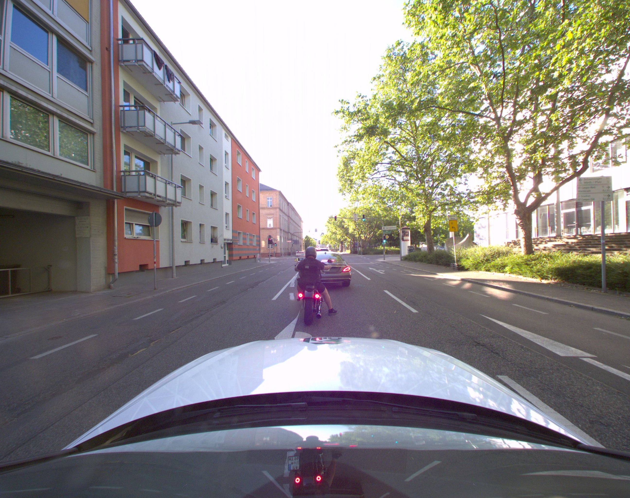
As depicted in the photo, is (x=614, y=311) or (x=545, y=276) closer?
(x=614, y=311)

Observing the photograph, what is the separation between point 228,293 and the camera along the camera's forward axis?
8.78m

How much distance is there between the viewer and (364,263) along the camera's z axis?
25.0 metres

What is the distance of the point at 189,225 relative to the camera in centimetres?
1539

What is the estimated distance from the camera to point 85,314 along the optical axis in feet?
20.7

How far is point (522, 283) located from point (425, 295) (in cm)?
481

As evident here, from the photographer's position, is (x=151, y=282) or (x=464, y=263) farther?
(x=464, y=263)

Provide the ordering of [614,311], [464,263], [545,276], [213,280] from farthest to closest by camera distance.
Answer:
[464,263] → [213,280] → [545,276] → [614,311]

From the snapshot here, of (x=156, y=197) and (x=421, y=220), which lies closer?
(x=156, y=197)

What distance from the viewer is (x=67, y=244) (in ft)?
29.8

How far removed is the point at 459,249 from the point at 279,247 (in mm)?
37481

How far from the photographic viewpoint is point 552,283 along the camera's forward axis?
8.95 m

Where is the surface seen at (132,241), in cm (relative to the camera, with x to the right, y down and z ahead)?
(-838, -27, 1055)

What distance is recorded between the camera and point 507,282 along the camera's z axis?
9.57 meters

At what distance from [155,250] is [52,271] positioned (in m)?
3.59

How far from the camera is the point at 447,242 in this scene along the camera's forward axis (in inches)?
718

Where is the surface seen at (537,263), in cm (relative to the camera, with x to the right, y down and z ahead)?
(931, 66, 1005)

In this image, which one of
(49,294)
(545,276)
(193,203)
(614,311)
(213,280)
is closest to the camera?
(614,311)

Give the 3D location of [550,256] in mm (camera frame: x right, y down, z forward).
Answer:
(10061, 377, 10268)

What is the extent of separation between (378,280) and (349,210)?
142 feet

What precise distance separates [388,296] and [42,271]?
12.9 m

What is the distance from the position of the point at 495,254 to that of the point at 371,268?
7627mm

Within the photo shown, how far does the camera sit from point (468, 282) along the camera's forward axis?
1044cm
